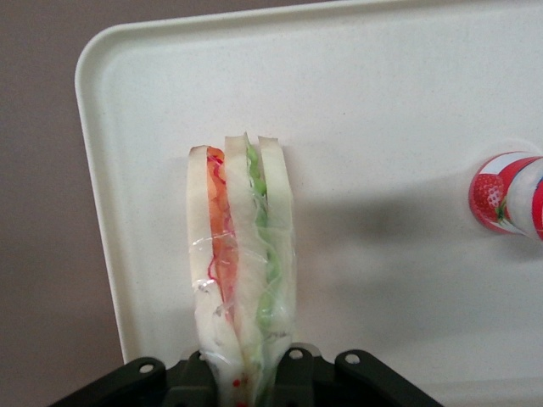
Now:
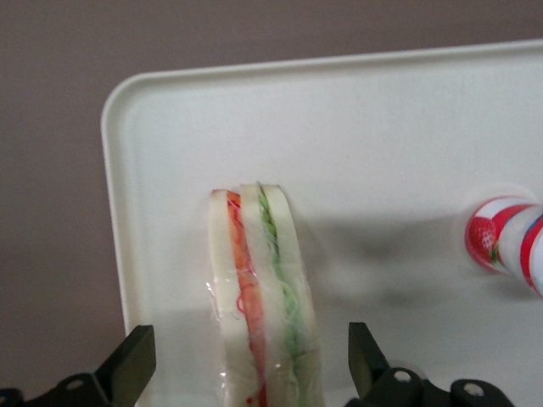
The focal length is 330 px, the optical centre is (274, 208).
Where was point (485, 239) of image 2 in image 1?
[492, 196]
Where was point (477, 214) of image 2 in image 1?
[482, 171]
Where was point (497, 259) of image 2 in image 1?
[504, 217]
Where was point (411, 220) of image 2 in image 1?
[413, 180]
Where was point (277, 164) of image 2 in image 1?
[268, 124]
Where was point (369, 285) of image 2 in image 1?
[369, 250]
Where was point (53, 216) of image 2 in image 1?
[29, 188]
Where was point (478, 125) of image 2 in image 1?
[482, 76]
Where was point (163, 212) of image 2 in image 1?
[148, 179]
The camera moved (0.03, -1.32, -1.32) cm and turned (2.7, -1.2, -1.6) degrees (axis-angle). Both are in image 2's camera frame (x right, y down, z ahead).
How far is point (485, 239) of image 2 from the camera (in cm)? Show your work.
Same point in image 1: (492, 196)
Lens distortion: small
With the camera's turn undone = (492, 196) rotated by (-2.7, 1.2, 1.6) degrees = (502, 218)
Disparity in y = 218 − 239 = -21 px
Pixels from centre = 218 − 208 = 10 px
Depth = (focal length × move down − pixels from centre × move ahead) / disparity = (330 × (-1.32) − 10 × (-1.32)) / (-21) = (-435.6 − (-13.2)) / (-21) = -422.4 / (-21) = 20.1 cm
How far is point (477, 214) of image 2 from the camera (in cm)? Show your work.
Same point in image 1: (482, 171)
Lens distortion: small
With the camera's turn undone = (482, 171) rotated by (-2.7, 1.2, 1.6) degrees = (492, 192)
Disparity in y = 192 − 214 = -22 px
Pixels from centre = 192 − 208 = -16 px
Depth = (focal length × move down − pixels from centre × move ahead) / disparity = (330 × (-1.32) − (-16) × (-1.32)) / (-22) = (-435.6 − 21.12) / (-22) = -456.72 / (-22) = 20.8 cm
